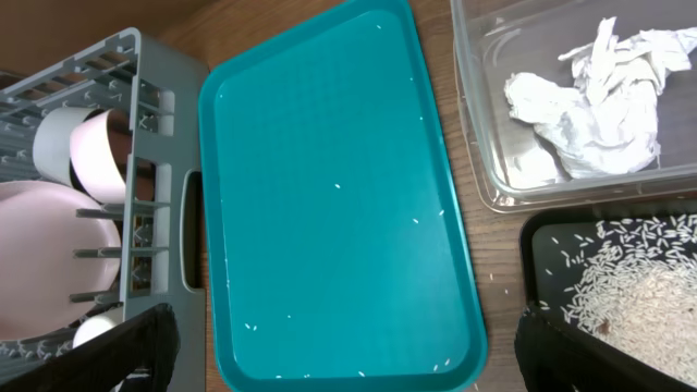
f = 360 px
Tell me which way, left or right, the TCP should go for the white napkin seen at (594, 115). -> Looks like right.
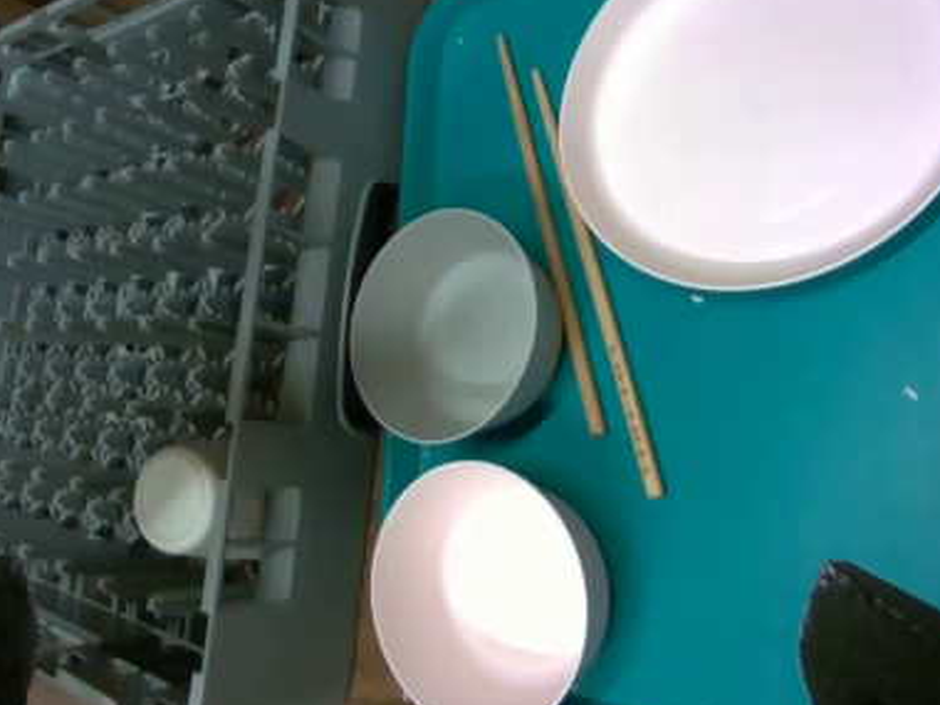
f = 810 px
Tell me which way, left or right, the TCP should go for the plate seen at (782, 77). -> Looks like right.
